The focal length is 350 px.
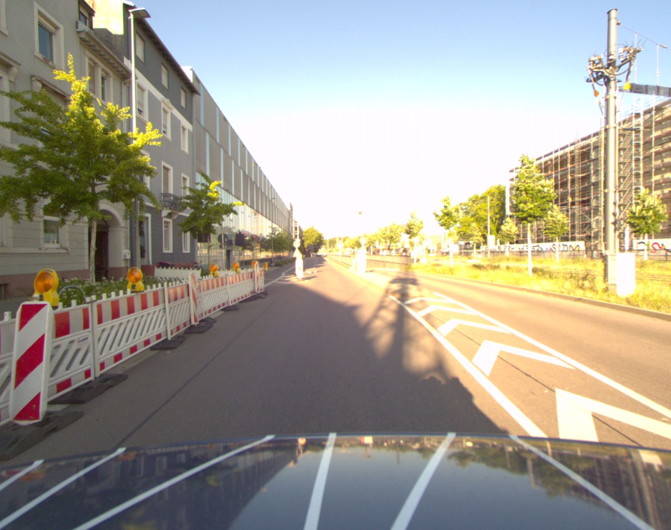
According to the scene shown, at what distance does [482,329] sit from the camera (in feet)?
24.1

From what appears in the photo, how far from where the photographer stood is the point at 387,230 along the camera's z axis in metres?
57.5

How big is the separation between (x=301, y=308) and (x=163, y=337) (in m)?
5.38

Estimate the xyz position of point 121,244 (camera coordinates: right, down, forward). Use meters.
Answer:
(-11.17, -1.04, 18.21)

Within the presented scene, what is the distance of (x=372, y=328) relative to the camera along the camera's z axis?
25.6 ft

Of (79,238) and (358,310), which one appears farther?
(79,238)

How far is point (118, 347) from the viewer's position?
4.83 meters

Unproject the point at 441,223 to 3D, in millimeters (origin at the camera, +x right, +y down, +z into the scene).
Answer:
(8029, -3167, 26650)

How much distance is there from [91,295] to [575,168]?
2953 inches

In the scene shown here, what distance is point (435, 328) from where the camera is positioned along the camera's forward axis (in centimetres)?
762

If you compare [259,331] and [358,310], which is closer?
[259,331]

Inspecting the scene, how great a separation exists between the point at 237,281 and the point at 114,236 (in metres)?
10.9

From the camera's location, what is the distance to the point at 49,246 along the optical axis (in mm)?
13597

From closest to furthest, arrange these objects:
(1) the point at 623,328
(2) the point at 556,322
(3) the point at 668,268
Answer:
(1) the point at 623,328 → (2) the point at 556,322 → (3) the point at 668,268

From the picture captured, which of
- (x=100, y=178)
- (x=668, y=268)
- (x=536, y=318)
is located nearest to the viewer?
(x=536, y=318)

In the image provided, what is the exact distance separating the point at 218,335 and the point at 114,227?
14185 millimetres

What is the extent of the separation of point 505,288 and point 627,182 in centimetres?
5449

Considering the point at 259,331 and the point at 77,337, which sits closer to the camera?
the point at 77,337

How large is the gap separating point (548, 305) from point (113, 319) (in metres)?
10.5

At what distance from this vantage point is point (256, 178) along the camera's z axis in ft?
191

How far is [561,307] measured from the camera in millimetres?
9676

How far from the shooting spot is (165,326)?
20.1 feet

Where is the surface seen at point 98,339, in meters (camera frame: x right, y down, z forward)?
(-2.93, 0.92, 4.35)
